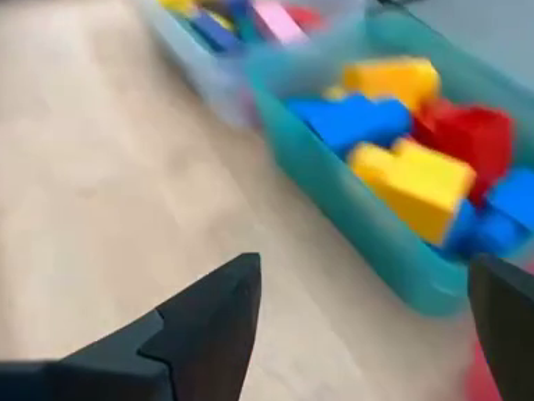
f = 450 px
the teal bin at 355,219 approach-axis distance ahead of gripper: 12.7cm
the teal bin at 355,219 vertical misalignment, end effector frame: down: 4.3cm
